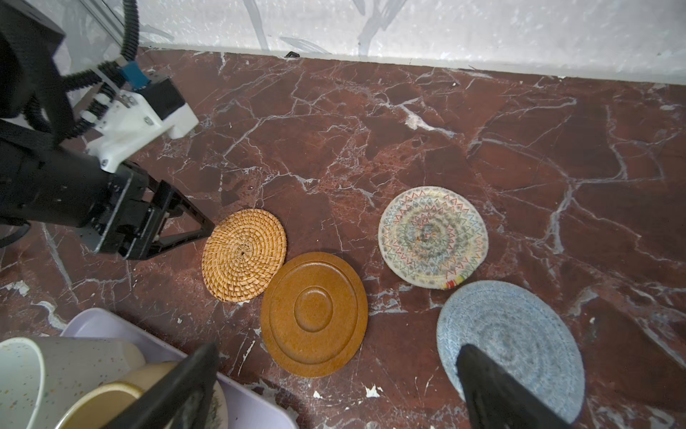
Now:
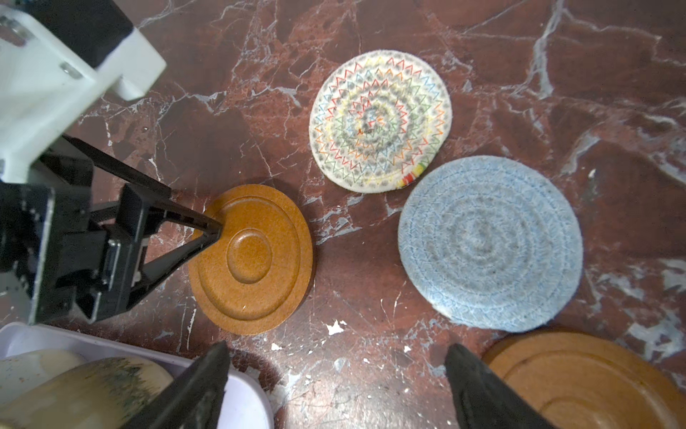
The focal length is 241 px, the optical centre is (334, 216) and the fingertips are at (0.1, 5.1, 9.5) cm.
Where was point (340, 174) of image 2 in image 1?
[398, 265]
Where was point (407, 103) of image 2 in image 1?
[456, 229]
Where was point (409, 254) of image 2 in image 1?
[444, 344]
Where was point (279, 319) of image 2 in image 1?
[330, 369]
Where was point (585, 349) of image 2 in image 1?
out of view
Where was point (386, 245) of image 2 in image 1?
[425, 331]
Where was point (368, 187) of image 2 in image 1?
[418, 281]
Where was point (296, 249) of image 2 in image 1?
[354, 314]
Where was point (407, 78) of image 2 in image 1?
[457, 212]
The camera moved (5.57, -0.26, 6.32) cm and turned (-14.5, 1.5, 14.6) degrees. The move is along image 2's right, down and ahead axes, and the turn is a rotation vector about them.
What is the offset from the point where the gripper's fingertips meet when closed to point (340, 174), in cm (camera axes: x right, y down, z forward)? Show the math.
Same point in image 1: (398, 265)
Lens distortion: small
With the camera's turn undone = (398, 265) rotated by (14.5, -1.5, -14.6) degrees = (393, 187)
Disparity in x = 393 - 340 = 53 px
Pixels from centre = 393 - 334 = 59 px
Depth = (focal length * move right - pixels from centre * move ahead) / disparity = (241 * 5.57 - 59 * 6.32) / 53 = (1342.37 - 372.88) / 53 = 969.49 / 53 = 18.3 cm
Right of the camera ≈ 0.4 cm
Down from the camera ≈ -2.9 cm
Offset = (right, down, depth) - fingertips = (0.4, -2.9, 18.3) - (0.1, 5.1, 9.5) = (0.3, -8.0, 8.8) cm
Between the fingers? no
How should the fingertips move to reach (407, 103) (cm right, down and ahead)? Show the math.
Same point in image 1: (456, 229)
Lens distortion: small
With the camera's turn undone = (456, 229) rotated by (14.5, -1.5, -14.6) degrees = (444, 137)
Disparity in x = 444 - 407 = 37 px
Pixels from centre = 444 - 334 = 110 px
Depth = (focal length * move right - pixels from centre * move ahead) / disparity = (241 * 5.57 - 110 * 6.32) / 37 = (1342.37 - 695.2) / 37 = 647.17 / 37 = 17.5 cm
Right of the camera ≈ 5.3 cm
Down from the camera ≈ -7.6 cm
Offset = (right, down, depth) - fingertips = (5.3, -7.6, 17.5) - (0.1, 5.1, 9.5) = (5.2, -12.7, 8.0) cm
Between the fingers? no
